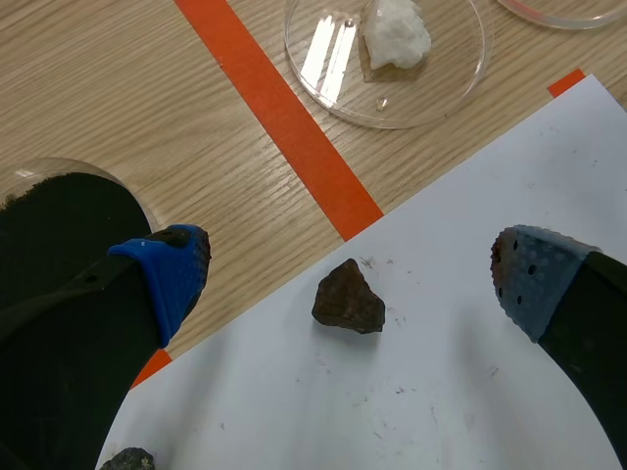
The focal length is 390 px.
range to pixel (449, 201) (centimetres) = 16.0
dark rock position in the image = (349, 299)
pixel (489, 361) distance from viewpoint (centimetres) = 14.8
